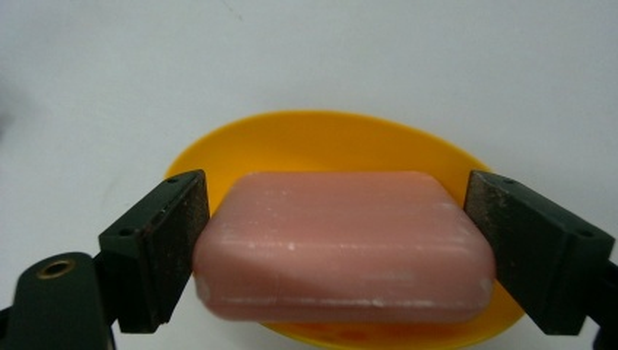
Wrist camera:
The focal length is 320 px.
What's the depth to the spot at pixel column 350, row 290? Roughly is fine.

about 7 cm

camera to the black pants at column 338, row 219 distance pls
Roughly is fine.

can't see any black pants

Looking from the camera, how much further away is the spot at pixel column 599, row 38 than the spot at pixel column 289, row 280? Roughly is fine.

about 10 cm

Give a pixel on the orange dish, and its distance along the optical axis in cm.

column 321, row 143, 12 cm

